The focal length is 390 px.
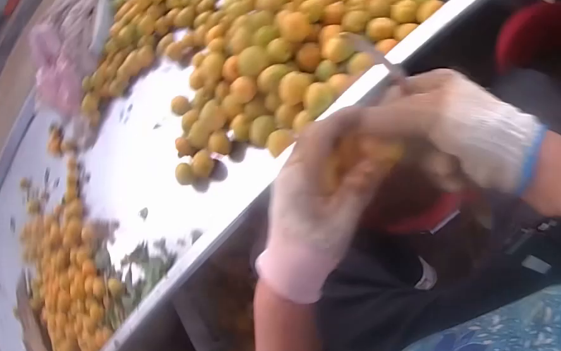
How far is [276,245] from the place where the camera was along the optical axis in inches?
11.38

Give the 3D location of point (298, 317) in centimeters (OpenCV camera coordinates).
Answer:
(0.7, 10.9, 29.3)

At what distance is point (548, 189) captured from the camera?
0.740ft

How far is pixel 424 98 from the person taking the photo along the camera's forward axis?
262 millimetres

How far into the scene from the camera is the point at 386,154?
286 millimetres

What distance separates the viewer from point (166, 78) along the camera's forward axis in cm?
84.2

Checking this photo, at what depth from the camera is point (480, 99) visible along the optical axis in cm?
24.5

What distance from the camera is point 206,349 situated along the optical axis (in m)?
0.822

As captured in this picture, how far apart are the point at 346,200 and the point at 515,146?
4.93 inches

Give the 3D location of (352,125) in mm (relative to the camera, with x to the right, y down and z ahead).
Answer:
(54, -37, 287)

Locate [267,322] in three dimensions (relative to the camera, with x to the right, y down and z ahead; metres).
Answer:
(-0.018, 0.114, 0.296)

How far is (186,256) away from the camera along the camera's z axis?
614 millimetres

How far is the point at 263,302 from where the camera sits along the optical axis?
29.7 centimetres
